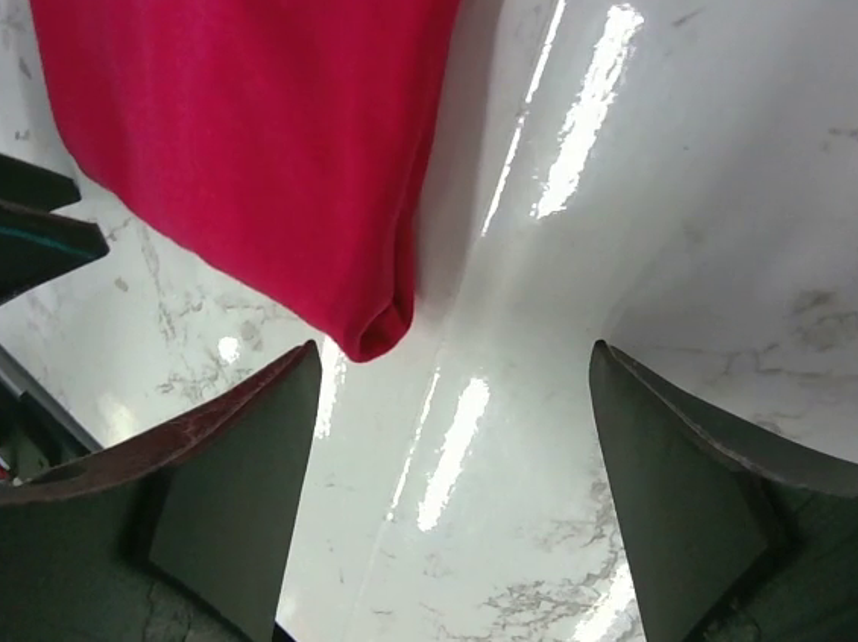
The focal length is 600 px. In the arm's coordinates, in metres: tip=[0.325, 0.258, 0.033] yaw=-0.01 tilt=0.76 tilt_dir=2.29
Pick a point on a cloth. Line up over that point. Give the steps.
Cloth: pixel (243, 64)
Going straight down, the gripper lands at: (499, 330)
Offset right in the picture ~ -0.057 m
Offset up in the picture ~ 0.071 m
Picture right, in the arm's axes = (cos(yaw), sin(yaw)) = (cos(-0.01), sin(-0.01)) = (1.000, -0.010)
Picture up, in the arm's axes = (-sin(yaw), cos(yaw)) = (0.010, 1.000)
Move = offset right * picture right + offset up * picture up = -0.057 * (1.000, -0.010) + 0.071 * (0.010, 1.000) = (-0.056, 0.072) m
Goal = tip + move = (0.325, 0.258) + (-0.056, 0.072) = (0.269, 0.330) m
Distance to move = sqrt((-0.056)**2 + 0.072**2) = 0.091 m
Already lined up (within 0.02 m)? 0.091 >= 0.02, so no
